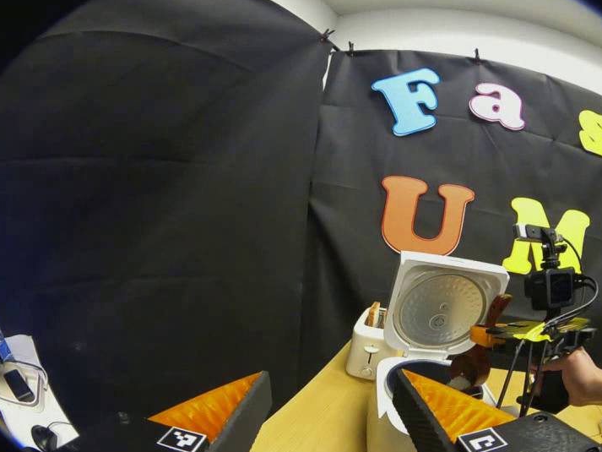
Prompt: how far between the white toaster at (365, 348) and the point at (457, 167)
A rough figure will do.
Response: Around 0.72 m.

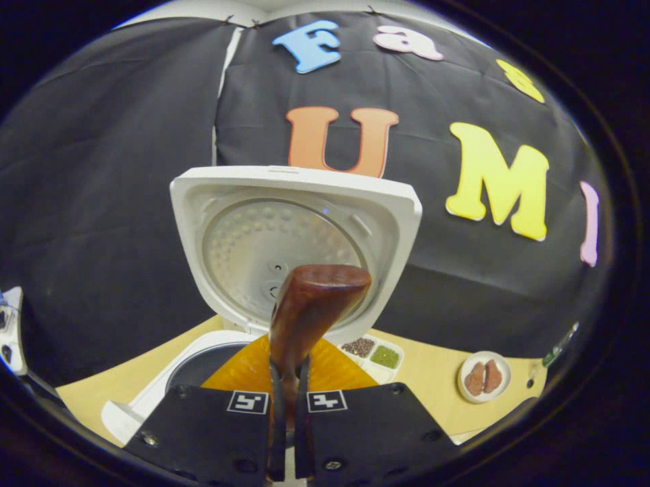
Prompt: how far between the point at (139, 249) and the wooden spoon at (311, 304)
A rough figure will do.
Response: Around 0.81 m.

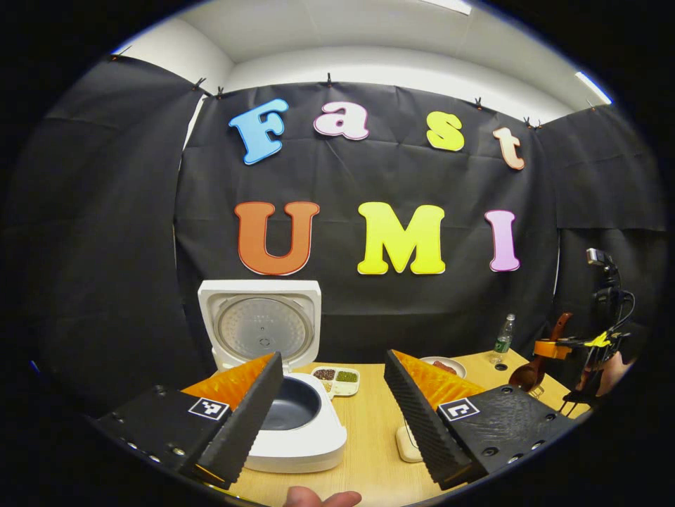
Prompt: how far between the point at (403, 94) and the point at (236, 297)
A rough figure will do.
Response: Around 1.09 m.

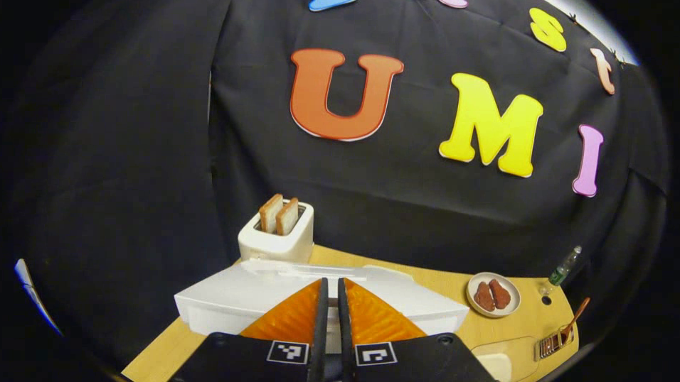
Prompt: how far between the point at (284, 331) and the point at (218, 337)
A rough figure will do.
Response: Around 0.03 m.

